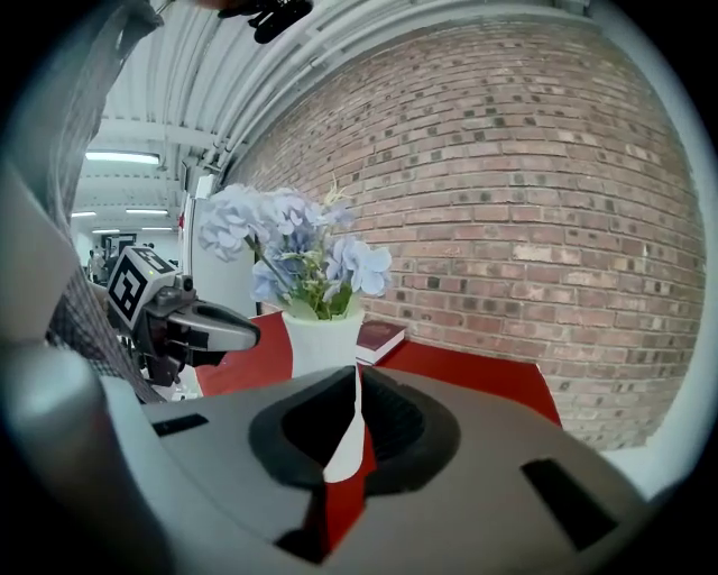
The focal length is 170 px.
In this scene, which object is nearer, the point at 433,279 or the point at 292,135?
the point at 433,279

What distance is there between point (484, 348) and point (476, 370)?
0.10m

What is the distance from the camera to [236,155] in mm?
1881

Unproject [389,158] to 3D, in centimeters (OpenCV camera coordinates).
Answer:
(13.2, -52.5, 59.9)

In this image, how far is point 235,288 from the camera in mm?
1156

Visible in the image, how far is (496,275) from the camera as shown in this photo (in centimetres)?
43.7

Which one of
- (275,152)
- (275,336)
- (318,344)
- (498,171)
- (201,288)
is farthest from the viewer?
(275,152)

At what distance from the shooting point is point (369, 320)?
732mm

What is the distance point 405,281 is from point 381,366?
31.8 centimetres

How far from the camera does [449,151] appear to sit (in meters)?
0.46

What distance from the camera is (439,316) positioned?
55.6cm

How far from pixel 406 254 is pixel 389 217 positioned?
0.536ft

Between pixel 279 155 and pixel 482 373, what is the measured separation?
1779mm

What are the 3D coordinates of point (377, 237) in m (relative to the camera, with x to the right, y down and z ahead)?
(0.080, -0.198, 0.674)

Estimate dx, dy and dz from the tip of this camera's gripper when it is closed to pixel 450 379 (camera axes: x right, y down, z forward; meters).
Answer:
(0.253, 0.195, 0.280)

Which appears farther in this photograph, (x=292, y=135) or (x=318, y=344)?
(x=292, y=135)

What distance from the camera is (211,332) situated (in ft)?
0.48

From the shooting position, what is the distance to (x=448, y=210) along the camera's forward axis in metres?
0.50

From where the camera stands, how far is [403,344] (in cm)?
59.4

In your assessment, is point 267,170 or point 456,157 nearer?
point 456,157

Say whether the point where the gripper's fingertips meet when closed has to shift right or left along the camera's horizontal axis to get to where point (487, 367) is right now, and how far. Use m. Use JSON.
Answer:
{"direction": "right", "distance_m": 0.394}

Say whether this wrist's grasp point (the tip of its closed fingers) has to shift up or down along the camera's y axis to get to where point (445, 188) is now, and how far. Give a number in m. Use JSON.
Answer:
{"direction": "up", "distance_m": 0.388}

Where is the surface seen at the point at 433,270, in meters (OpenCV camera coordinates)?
(0.261, -0.055, 0.556)

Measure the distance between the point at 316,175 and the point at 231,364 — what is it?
3.218 ft

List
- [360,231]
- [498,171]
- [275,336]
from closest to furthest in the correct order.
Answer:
[498,171]
[275,336]
[360,231]

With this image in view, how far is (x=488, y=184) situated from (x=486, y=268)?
0.27 meters

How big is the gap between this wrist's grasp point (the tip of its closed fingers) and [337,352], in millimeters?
42
